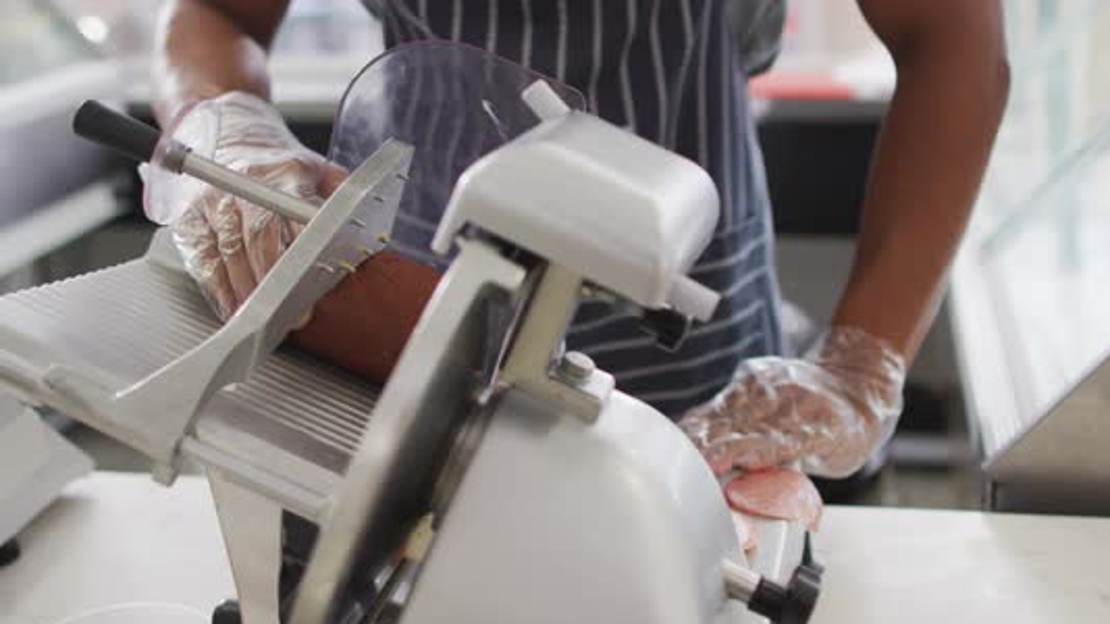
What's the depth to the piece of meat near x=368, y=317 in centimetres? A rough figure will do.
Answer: 114 centimeters.
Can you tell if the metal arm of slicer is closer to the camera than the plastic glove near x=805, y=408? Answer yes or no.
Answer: Yes.
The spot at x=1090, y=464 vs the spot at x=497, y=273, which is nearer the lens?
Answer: The spot at x=497, y=273.
